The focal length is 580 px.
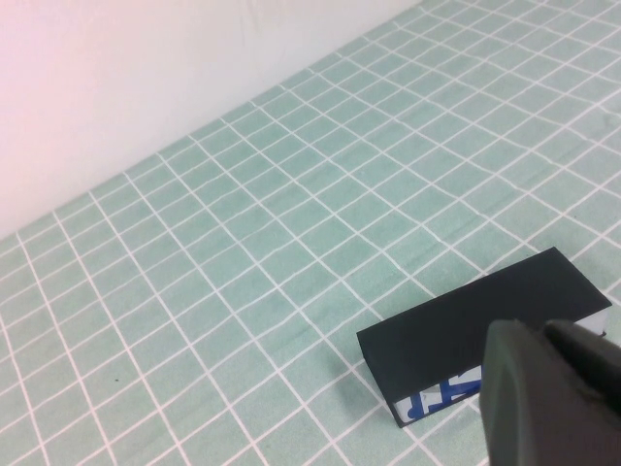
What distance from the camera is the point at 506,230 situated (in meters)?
0.514

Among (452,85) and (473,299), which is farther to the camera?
(452,85)

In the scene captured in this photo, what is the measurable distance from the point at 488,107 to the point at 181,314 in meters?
0.390

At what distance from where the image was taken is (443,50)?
73.4cm

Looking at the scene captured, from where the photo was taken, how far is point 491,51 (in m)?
0.706

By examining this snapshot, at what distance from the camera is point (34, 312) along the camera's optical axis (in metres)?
0.571

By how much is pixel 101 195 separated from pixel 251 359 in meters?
0.317

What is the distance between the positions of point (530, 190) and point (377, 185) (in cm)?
14.3

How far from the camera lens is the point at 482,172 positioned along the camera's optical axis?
1.874ft

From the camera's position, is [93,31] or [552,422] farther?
[93,31]

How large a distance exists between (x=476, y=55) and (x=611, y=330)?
1.319ft

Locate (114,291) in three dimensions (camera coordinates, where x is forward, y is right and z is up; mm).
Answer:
(567, -184, -49)

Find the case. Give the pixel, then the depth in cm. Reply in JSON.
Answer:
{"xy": [475, 315], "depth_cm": 41.5}

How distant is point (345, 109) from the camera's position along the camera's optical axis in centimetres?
69.7

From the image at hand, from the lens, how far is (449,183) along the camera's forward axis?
0.571 metres

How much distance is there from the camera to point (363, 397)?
1.414ft

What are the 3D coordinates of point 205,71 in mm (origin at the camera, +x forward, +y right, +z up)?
(684, -118, 197)

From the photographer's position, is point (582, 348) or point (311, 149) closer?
point (582, 348)
